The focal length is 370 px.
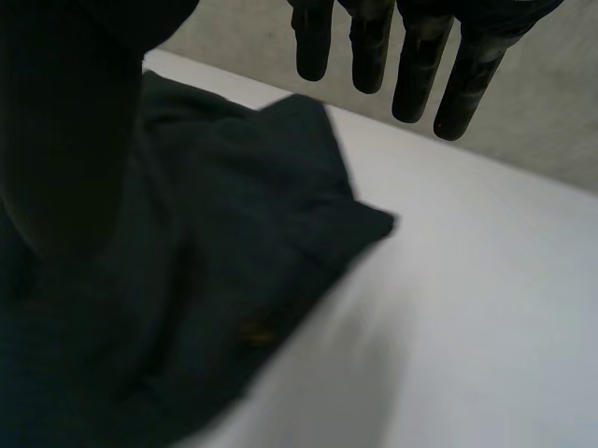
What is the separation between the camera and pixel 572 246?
424mm

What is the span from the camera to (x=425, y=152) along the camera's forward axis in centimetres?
60.2

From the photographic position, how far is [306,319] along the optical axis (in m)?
0.26

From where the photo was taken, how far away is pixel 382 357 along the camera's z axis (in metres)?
0.24

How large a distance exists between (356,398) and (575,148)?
0.64 m

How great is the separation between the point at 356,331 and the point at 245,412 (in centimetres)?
9.4

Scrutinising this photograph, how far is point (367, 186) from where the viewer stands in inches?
18.21

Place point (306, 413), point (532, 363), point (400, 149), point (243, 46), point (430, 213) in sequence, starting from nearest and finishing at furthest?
point (306, 413) → point (532, 363) → point (430, 213) → point (400, 149) → point (243, 46)

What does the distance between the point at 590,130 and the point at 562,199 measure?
0.15 m

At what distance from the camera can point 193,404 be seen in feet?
0.62

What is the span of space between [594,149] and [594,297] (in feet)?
1.26

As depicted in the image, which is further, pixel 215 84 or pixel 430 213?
pixel 215 84

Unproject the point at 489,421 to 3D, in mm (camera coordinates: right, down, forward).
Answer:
(115, 120, 217)

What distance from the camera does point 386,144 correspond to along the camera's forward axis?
0.61m

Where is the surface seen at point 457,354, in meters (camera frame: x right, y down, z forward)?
(0.113, 0.093, 0.256)

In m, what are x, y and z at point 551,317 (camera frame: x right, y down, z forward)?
(0.217, 0.082, 0.308)

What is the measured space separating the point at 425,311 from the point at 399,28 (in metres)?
0.57

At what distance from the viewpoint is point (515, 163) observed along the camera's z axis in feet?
2.19

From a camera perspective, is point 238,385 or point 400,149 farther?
point 400,149

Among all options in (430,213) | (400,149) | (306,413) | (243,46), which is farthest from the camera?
(243,46)

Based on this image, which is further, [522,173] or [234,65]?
[234,65]

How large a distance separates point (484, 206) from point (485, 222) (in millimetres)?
48

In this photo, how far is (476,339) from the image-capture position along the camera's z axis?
27.1 centimetres
